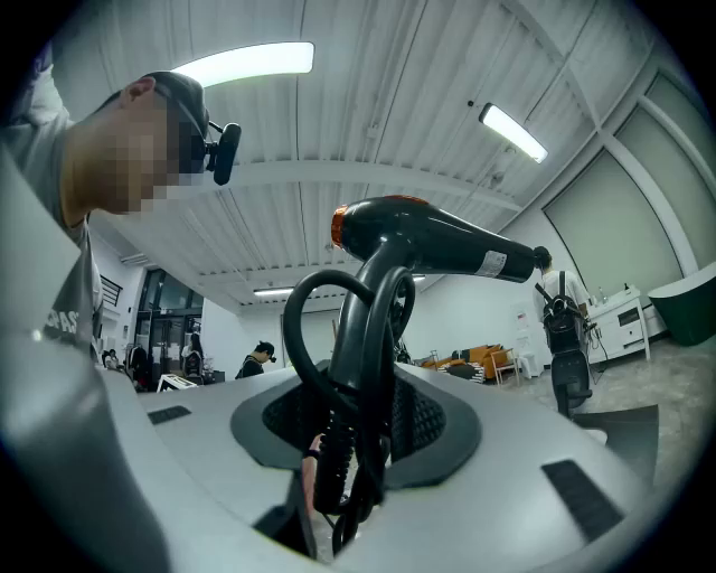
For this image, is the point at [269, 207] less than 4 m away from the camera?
Yep
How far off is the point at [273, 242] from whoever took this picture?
Approximately 2.27 m
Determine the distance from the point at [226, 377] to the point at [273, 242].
Approximately 4.04 m
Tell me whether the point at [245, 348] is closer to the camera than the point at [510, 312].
Nope
